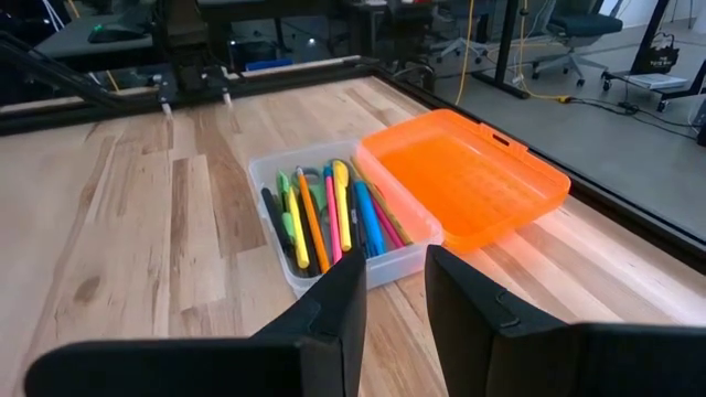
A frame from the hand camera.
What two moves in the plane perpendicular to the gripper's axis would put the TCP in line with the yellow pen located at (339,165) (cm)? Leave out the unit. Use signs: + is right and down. -3.4, +5.2
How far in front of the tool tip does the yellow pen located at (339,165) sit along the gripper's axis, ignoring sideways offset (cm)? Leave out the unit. 30.1
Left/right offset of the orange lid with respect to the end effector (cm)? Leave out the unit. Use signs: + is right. +12.1
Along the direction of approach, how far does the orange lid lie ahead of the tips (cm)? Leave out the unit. 27.1
